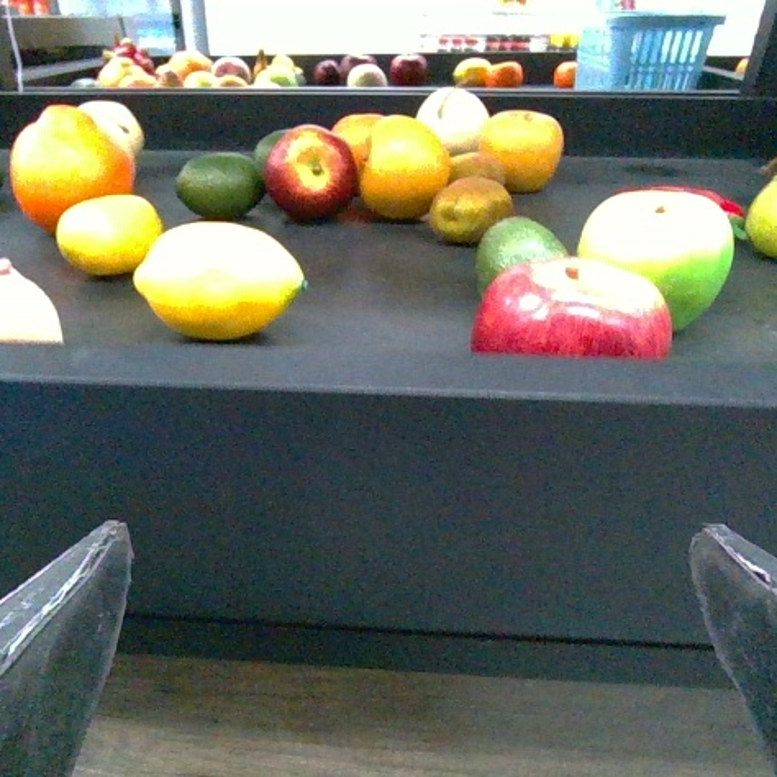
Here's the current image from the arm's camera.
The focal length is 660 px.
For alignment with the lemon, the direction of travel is left.
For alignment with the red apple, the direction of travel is right.
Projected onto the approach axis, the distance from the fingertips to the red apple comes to 17 cm.
